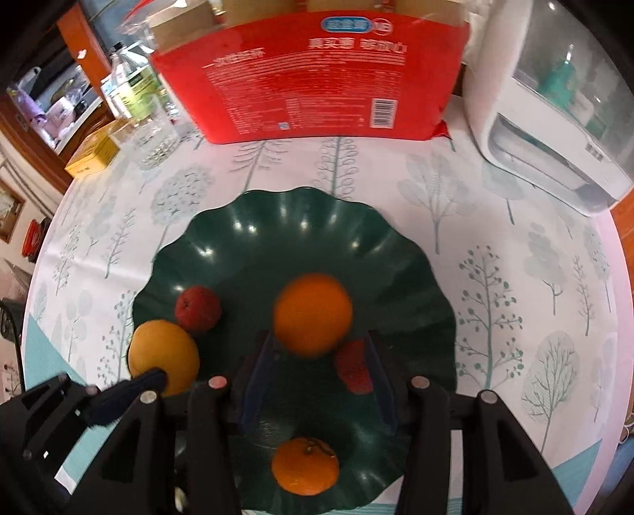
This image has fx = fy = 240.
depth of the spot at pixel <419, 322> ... 14.3 centimeters.
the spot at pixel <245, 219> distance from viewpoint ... 18.0 centimeters.
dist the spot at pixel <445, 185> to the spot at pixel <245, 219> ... 18.5 centimeters.
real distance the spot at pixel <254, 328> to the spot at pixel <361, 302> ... 7.6 centimeters.
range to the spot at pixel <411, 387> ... 7.3 centimeters.
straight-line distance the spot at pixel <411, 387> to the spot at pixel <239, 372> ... 6.4 centimeters.
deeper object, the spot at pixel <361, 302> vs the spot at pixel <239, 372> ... The spot at pixel <361, 302>.
